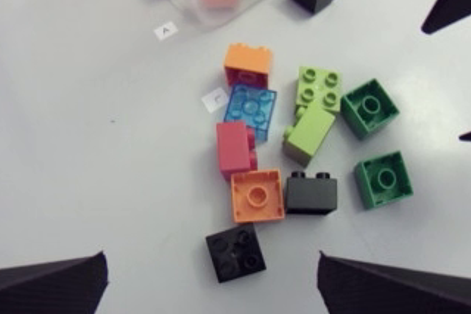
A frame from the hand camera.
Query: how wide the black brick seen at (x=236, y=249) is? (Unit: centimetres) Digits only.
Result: 3.1
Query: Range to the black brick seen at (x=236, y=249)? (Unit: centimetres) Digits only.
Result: 20.4
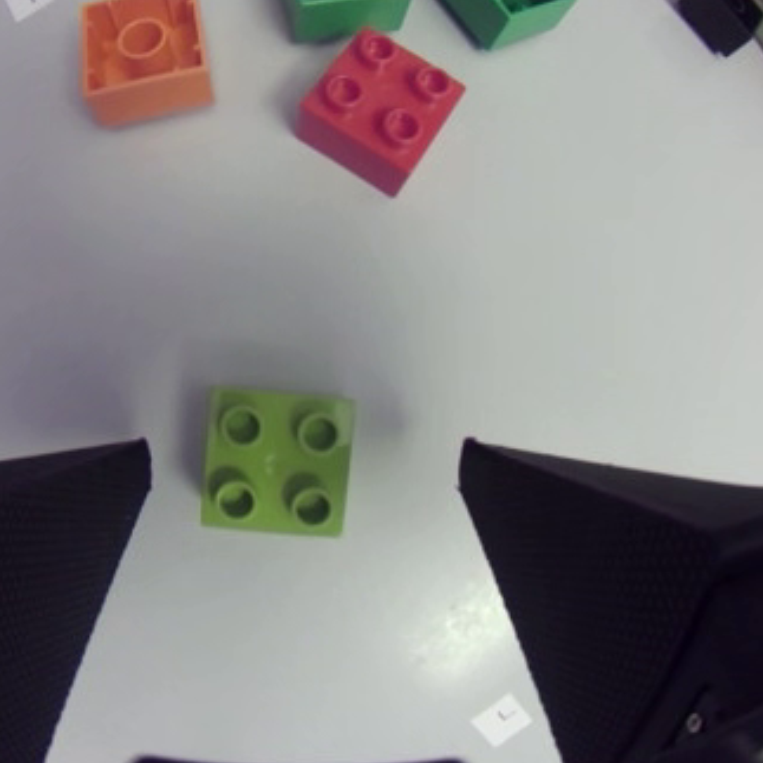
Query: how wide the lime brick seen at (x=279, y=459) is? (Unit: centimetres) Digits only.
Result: 3.1
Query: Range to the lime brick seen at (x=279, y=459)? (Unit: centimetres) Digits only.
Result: 11.3
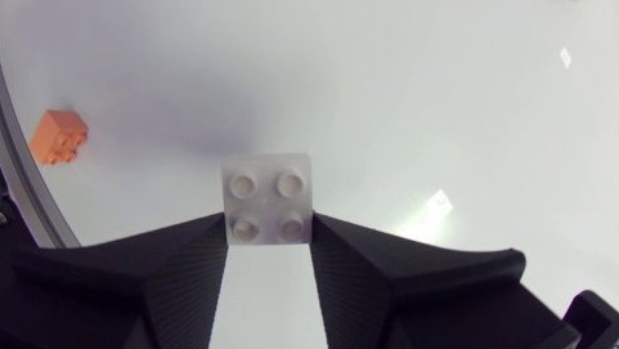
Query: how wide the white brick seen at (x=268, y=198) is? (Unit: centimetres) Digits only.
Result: 2.9
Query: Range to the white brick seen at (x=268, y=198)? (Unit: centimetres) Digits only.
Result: 9.6
